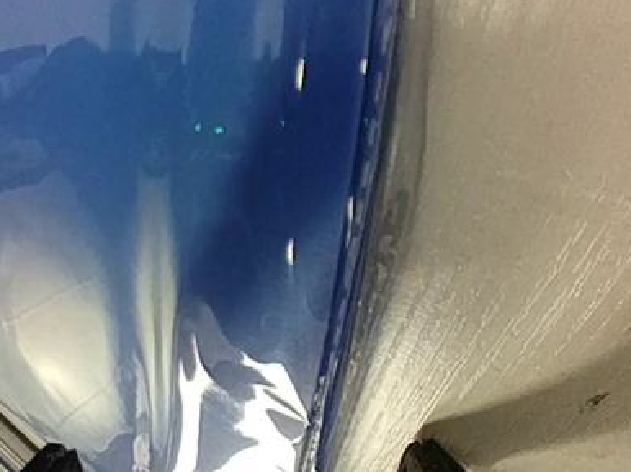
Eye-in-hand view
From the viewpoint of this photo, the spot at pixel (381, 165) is 6.9 cm away.
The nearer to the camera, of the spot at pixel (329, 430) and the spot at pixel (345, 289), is the spot at pixel (345, 289).
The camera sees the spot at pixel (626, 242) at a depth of 6.0 cm.
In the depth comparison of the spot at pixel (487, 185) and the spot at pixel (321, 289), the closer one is the spot at pixel (487, 185).
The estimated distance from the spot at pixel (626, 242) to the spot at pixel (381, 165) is 3.2 cm.
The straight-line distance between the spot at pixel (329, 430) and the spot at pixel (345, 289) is 4.0 cm.
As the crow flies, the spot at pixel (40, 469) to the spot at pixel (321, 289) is 5.3 cm.
